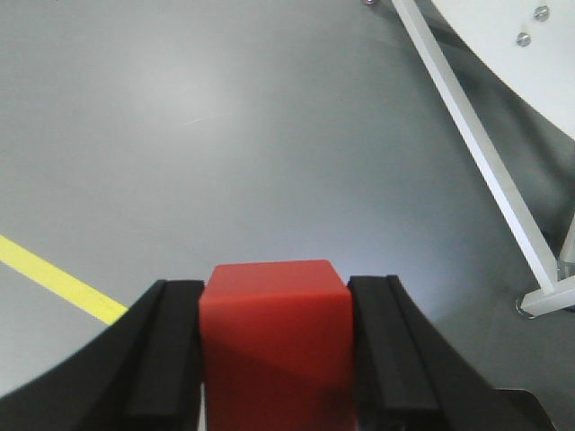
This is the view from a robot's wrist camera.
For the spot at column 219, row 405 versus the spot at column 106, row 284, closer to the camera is the spot at column 219, row 405.
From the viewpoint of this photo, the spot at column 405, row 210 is 119.5 centimetres away.
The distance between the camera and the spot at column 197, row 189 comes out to 122.3 centimetres.
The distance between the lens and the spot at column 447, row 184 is 122.5 centimetres.
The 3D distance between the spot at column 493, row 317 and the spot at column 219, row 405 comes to 113.3 centimetres.
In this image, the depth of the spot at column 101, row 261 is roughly 113.4 centimetres.
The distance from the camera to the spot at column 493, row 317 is 108.0 centimetres.
